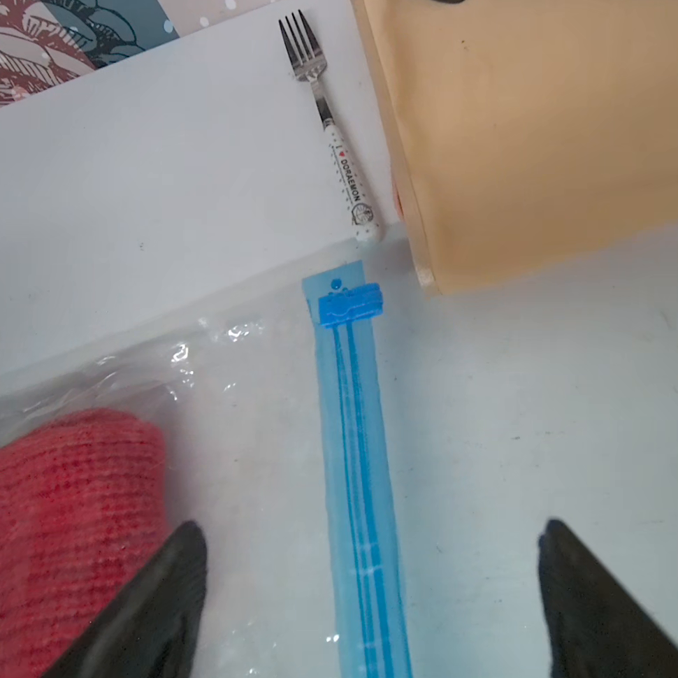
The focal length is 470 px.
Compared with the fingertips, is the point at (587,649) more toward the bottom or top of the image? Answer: bottom
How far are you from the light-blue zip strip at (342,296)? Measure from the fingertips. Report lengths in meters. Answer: 0.136
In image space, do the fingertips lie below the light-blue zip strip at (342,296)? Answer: yes
